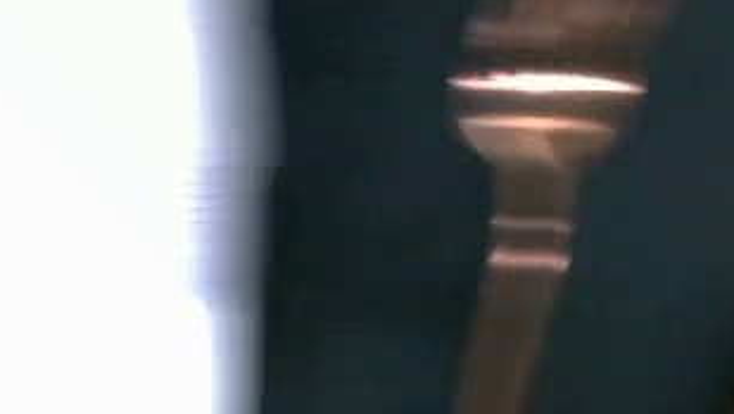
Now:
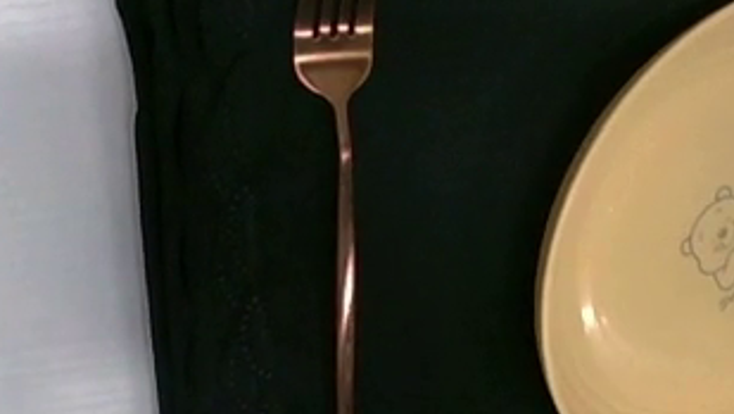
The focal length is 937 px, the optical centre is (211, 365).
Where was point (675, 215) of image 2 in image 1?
out of view
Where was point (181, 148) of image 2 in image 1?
[303, 217]
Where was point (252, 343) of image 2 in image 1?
out of view
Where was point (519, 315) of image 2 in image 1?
out of view
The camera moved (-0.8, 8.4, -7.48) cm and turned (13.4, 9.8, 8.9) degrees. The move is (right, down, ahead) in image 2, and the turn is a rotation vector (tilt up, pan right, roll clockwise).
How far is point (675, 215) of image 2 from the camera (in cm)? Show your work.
Match in image 1: out of view, so can't triangulate
Depth ~ 35.3 cm
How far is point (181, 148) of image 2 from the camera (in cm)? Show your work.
Match in image 1: (303, 217)
Lens distortion: small
Corrected for the turn = (303, 217) rotated by (-13.4, -9.8, -8.9) degrees = (135, 437)
Parallax in y = 437 - 148 = 289 px
Pixels from centre = 437 - 365 = 72 px
Depth = (focal length * move down - pixels from centre * move ahead) / parallax = (937 * 8.4 - 72 * (-7.48)) / 289 = (7870.8 - (-538.56)) / 289 = 8409.36 / 289 = 29.1 cm
